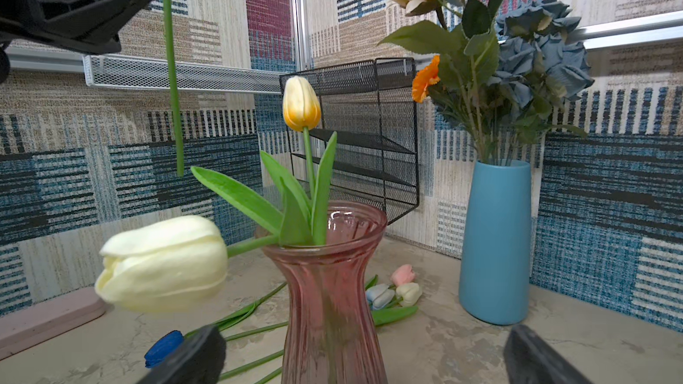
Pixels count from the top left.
If a tool sweeps the yellow tulip at pixel (x=301, y=103) leftward in the camera image, does the yellow tulip at pixel (x=301, y=103) get closer to the drooping white tulip at pixel (x=163, y=264)?
=> yes
Is it true or false that the drooping white tulip at pixel (x=163, y=264) lies on the side of the yellow tulip at pixel (x=301, y=103) opposite the left?
=> false
Suppose a radar at the camera lens pinged once. Would the echo off the yellow tulip at pixel (x=301, y=103) arrive before the echo off the drooping white tulip at pixel (x=163, y=264)?
=> no
Would it be correct to say the drooping white tulip at pixel (x=163, y=264) sits farther from the lens than the yellow tulip at pixel (x=301, y=103)?
=> no
